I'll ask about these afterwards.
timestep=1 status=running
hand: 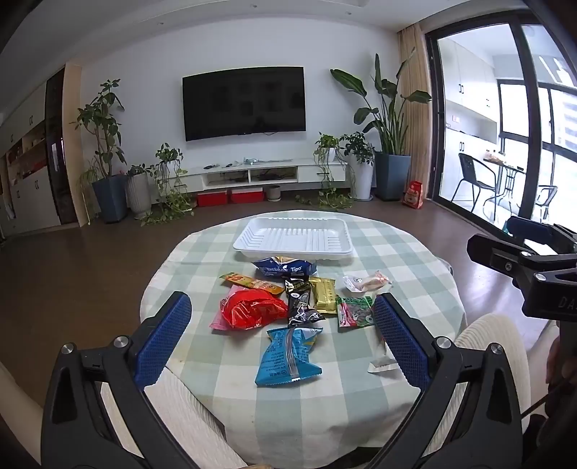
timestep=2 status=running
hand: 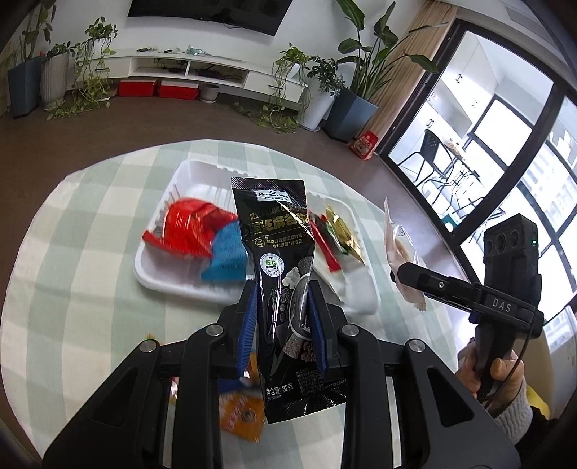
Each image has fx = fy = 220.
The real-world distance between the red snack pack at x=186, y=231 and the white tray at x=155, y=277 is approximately five centimetres.
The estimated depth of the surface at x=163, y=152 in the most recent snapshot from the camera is thirty-two centimetres.
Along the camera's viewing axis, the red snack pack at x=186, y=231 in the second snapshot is eighteen centimetres out.
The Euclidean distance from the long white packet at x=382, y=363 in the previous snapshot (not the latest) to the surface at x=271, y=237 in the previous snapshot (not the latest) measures forty-four centimetres.
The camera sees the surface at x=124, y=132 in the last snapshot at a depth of one hundred one centimetres.
